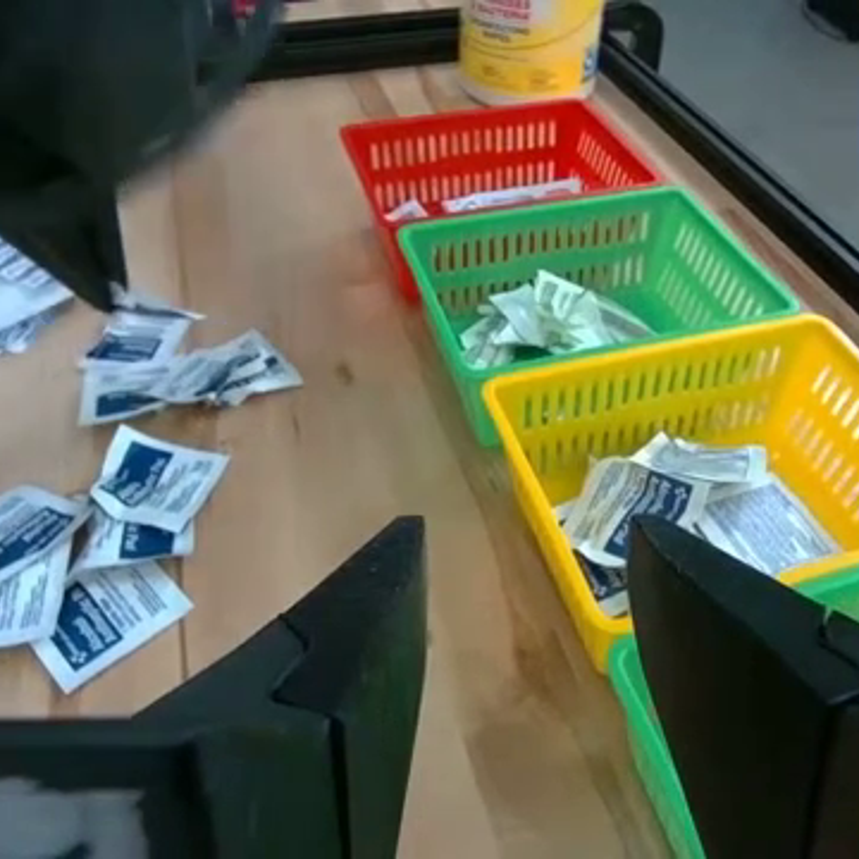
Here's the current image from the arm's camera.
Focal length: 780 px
Input: Please estimate how far the green bin at (631, 242) lies ahead of the gripper tips along its pointing axis.
Output: Along the gripper's pointing direction, the green bin at (631, 242) lies ahead of the fingertips by 32.3 cm.
Input: The yellow bin at (769, 382): nearer than 20 cm to the end effector's fingertips? Yes or no?
Output: no
Input: Before grasping the green bin at (631, 242), should you move the gripper right? Yes or no?
Output: yes
